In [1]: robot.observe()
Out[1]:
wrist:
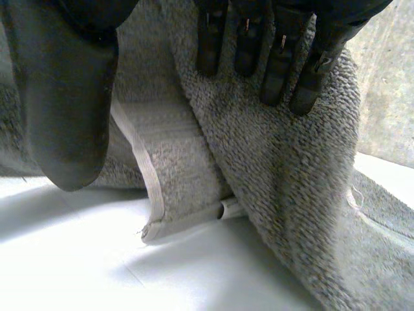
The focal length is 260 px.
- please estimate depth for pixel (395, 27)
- 46.9 centimetres
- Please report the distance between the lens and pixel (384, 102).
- 49.6 centimetres
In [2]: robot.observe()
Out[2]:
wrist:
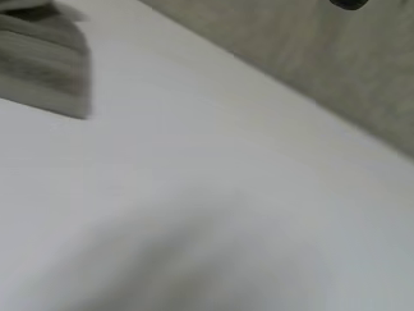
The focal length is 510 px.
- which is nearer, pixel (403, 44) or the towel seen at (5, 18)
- The towel seen at (5, 18)
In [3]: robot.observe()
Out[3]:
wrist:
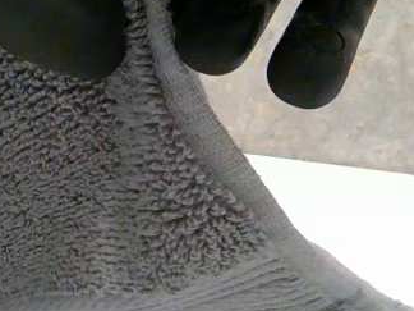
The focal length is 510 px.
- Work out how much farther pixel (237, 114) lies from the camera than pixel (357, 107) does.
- 10.6 centimetres
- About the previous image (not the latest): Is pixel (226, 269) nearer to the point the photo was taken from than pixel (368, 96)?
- Yes
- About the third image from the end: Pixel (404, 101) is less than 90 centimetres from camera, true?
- Yes
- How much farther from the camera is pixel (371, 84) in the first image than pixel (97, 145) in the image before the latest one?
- 14.6 centimetres
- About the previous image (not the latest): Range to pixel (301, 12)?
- 63.2 centimetres
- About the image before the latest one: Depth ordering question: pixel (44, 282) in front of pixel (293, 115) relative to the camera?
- Yes
